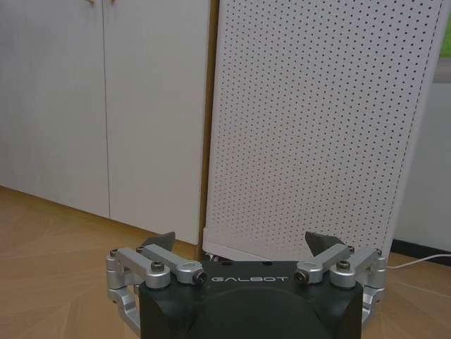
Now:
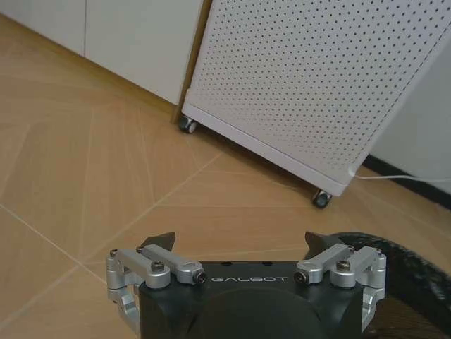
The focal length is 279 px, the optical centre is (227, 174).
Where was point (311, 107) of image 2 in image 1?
[319, 223]
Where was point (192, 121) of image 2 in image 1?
[214, 256]
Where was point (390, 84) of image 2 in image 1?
[382, 190]
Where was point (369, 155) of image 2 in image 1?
[394, 239]
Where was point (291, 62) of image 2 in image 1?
[288, 190]
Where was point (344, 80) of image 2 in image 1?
[339, 195]
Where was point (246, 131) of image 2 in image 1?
[266, 256]
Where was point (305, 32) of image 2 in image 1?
[292, 164]
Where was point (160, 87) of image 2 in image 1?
[179, 232]
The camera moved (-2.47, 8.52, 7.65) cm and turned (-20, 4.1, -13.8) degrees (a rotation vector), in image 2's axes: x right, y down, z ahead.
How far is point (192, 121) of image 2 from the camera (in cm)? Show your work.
In image 1: (214, 256)
Lens distortion: small
Corrected for the turn = (214, 256) rotated by (20, -4.1, 13.8) degrees = (188, 150)
Disparity in y = 150 - 121 = 29 px
Pixels from centre = 150 - 174 = -24 px
Depth = (focal length · move down - pixels from centre · move ahead) / disparity = (279 · 8.52 - (-24) · 7.65) / 29 = (2377.08 - (-183.6)) / 29 = 2560.68 / 29 = 88.3 cm
